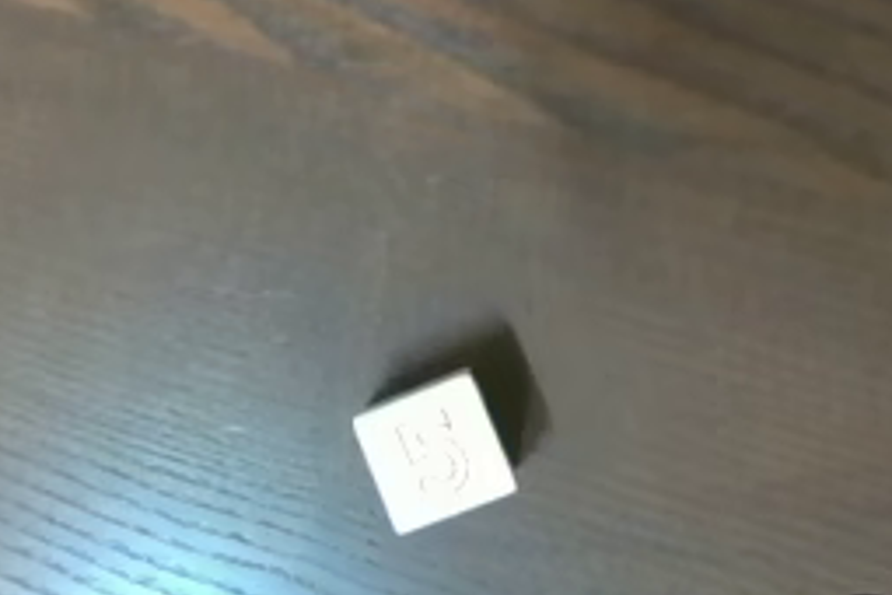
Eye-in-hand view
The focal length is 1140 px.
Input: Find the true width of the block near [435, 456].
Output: 32 mm
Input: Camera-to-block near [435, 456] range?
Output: 270 mm
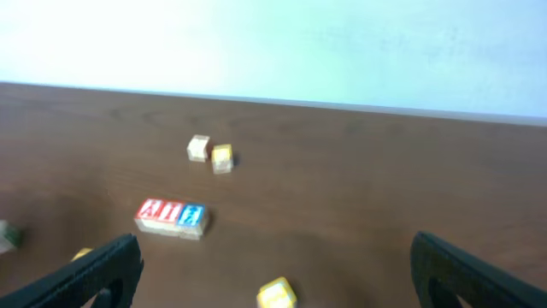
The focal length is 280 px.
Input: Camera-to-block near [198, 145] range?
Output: 487 mm
